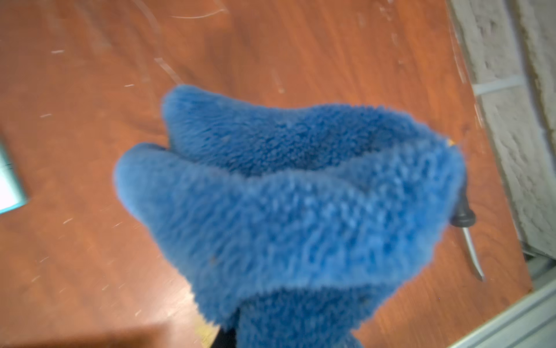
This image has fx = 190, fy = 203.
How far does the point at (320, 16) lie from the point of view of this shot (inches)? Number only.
6.8
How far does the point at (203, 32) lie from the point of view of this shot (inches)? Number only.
6.4
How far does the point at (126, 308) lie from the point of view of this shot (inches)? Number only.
7.0
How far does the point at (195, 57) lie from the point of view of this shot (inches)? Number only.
6.4
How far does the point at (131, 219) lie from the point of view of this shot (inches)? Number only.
6.7
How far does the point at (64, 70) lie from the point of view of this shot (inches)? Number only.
6.0
